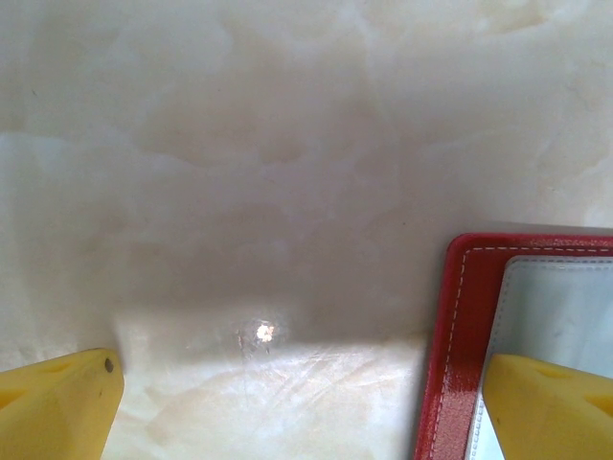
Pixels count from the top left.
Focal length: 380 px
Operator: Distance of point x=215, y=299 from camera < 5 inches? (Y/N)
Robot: Y
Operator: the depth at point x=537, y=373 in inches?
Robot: 3.1
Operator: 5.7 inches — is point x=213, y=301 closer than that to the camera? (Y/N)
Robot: Y
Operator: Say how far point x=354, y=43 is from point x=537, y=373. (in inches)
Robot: 3.1
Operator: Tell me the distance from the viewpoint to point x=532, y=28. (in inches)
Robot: 3.0
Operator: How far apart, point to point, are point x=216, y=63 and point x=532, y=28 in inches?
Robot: 2.6
